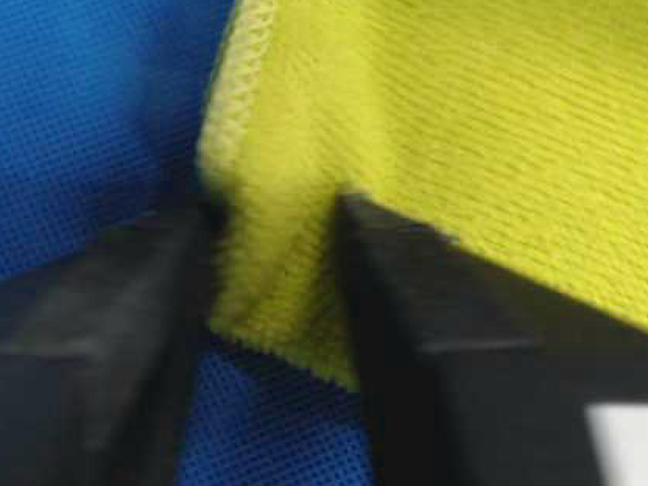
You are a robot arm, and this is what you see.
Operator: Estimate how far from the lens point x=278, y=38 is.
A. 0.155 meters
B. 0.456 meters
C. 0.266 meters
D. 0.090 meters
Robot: A
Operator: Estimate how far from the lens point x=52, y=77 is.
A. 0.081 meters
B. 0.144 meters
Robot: B
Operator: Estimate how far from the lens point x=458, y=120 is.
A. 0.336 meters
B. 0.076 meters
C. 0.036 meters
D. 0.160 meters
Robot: D
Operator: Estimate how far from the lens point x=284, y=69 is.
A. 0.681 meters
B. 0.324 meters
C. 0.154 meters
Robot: C
